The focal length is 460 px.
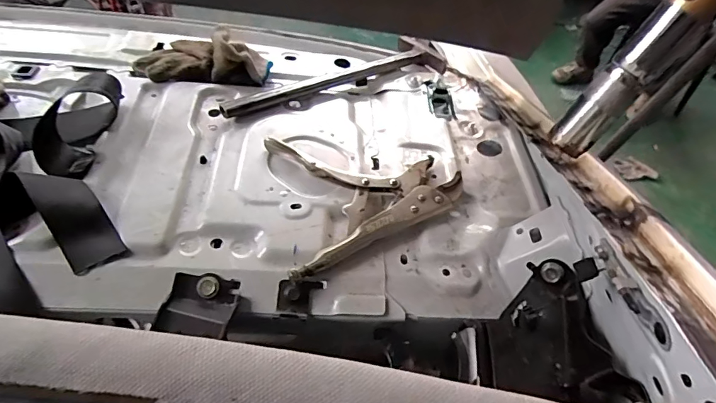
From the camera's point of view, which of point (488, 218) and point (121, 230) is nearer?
point (121, 230)

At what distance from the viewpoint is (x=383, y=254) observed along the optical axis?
1.495ft

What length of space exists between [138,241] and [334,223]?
0.19 metres

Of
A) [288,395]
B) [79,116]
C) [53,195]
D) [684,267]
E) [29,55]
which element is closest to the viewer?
[288,395]

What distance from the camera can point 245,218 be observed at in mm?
461

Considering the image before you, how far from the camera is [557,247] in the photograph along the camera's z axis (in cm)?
42.9

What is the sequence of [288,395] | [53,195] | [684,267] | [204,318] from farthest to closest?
[53,195], [204,318], [684,267], [288,395]

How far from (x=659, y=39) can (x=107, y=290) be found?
0.45 meters

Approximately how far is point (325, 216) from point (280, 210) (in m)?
0.05

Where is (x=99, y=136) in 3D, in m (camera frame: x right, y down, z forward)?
(-0.297, -0.075, 0.530)

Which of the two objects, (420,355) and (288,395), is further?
(420,355)

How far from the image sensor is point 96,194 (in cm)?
46.8

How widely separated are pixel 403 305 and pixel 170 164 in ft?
0.95

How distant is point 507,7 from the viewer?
502 millimetres

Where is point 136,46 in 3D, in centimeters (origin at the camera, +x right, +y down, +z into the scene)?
(-30.6, -21.4, 63.8)

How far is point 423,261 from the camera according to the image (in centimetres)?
45.7

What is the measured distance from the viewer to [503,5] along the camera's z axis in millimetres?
500

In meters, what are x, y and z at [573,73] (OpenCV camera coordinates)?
(1.191, -0.706, 2.545)

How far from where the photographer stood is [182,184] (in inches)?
19.09

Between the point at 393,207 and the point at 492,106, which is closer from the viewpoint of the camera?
the point at 393,207

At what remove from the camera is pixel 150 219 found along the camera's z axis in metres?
0.45

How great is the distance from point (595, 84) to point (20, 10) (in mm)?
778
